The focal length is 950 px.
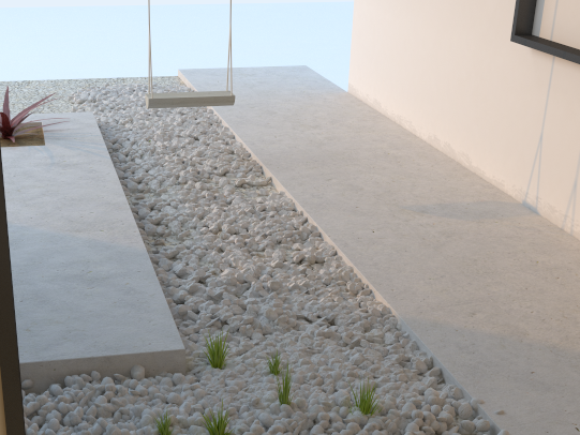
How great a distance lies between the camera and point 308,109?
21.5 ft

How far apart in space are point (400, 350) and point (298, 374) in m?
0.44

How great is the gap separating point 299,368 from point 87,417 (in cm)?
73

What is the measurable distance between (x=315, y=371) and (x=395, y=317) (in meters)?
0.53

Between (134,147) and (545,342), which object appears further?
(134,147)

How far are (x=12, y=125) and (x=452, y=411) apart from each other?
3564 millimetres

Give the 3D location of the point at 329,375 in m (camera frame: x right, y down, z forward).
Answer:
(0.13, 0.51, 3.04)

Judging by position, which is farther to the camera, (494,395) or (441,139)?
(441,139)

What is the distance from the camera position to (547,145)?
453cm

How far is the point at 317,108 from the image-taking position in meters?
6.58

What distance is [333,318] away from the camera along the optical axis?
349cm

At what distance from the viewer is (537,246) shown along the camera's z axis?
4.20 m

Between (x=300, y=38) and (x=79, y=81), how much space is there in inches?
268

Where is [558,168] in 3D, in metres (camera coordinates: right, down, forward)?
(1.21, -0.21, 4.45)

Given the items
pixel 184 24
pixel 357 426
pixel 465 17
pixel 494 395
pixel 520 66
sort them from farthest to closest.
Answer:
pixel 184 24
pixel 465 17
pixel 520 66
pixel 494 395
pixel 357 426

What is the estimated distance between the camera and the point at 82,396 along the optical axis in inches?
111

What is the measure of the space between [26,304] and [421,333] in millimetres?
1399

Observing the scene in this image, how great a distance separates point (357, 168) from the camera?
5.25 metres

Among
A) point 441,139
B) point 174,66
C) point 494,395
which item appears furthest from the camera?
point 174,66

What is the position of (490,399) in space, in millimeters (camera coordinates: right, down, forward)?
(615, 559, 2927)

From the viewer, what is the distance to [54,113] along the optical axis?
6.47 metres

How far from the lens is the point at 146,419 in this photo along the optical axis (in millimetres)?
2704
